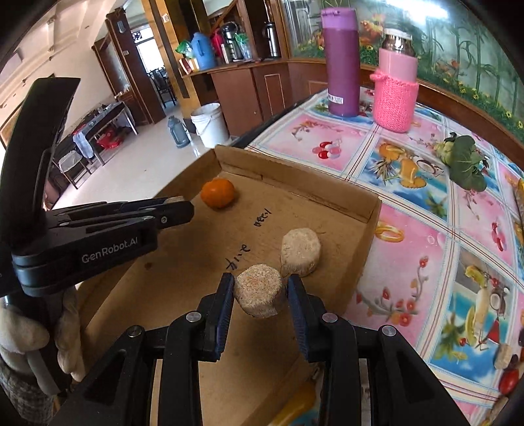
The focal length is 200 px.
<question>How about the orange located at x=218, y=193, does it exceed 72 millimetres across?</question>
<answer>Nope.</answer>
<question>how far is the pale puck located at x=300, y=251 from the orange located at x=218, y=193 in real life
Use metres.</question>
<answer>Around 0.105 metres.</answer>
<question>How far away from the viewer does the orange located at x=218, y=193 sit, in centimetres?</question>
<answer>Around 19.8 centimetres.</answer>
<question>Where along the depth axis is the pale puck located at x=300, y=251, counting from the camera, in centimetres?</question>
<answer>Around 14.0 centimetres.</answer>
